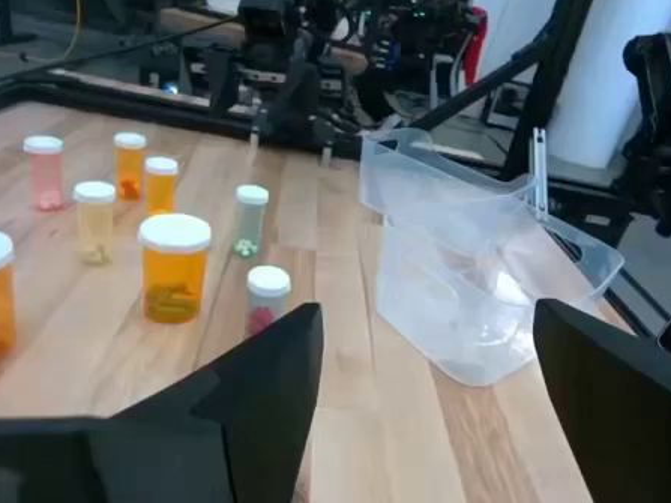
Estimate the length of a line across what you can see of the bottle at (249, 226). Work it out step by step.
True span ≈ 6.6 cm
Endpoints: (248, 257), (252, 185)
Span in the image = √((252 − 248)² + (257 − 185)²) = 72 px
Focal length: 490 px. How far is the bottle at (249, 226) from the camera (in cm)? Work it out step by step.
Depth = focal length × true span ÷ span in the image = 490 × 6.6 ÷ 72 = 44.9 cm
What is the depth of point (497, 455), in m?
0.30
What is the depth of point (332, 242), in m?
0.50
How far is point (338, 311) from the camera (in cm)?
39.7
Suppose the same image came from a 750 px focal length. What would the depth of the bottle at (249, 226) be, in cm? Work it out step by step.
Depth = focal length × true span ÷ span in the image = 750 × 6.6 ÷ 72 = 68.8 cm
